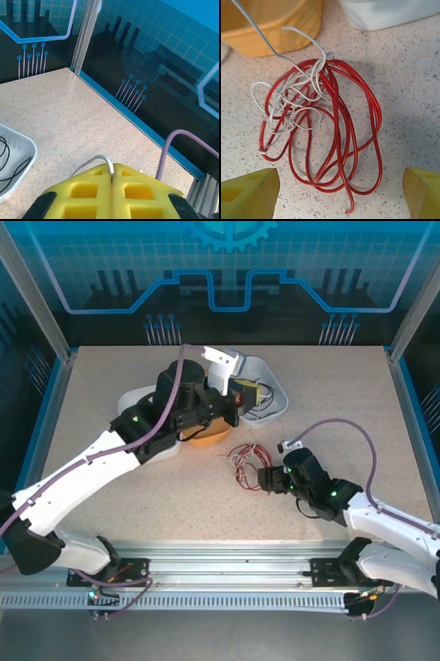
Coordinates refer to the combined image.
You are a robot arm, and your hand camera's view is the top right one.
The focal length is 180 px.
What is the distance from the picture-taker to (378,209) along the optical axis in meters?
0.164

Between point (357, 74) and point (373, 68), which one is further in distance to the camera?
point (373, 68)

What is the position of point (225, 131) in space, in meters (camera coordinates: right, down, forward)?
(-0.145, 0.031, 0.251)

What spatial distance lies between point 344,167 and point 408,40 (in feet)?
0.566

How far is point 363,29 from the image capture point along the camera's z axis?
0.235m

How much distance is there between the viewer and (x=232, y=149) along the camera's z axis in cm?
23.8

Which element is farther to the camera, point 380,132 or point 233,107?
point 233,107

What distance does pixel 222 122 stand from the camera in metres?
0.259

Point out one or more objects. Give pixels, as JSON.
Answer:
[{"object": "red cable", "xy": [342, 132]}, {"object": "thin white cable", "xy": [289, 105]}]

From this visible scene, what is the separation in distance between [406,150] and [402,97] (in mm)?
59

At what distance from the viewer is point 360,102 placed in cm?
20.8

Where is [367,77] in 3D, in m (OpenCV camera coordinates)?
(0.046, -0.039, 0.217)

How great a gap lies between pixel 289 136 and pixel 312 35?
139 mm

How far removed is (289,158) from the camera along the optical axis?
0.665 feet

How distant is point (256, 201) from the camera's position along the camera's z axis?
0.072 meters

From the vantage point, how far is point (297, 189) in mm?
193

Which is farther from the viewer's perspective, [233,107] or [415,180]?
[233,107]

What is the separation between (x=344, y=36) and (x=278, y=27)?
0.091m
